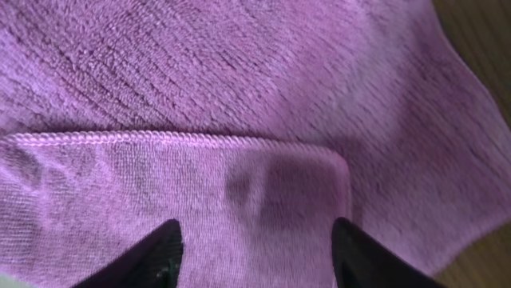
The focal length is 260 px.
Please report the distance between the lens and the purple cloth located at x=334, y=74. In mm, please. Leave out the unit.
122
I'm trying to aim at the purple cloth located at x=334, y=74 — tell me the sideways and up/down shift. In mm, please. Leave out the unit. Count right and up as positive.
(38, 50)
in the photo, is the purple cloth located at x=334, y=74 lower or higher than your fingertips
higher
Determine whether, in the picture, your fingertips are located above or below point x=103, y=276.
above
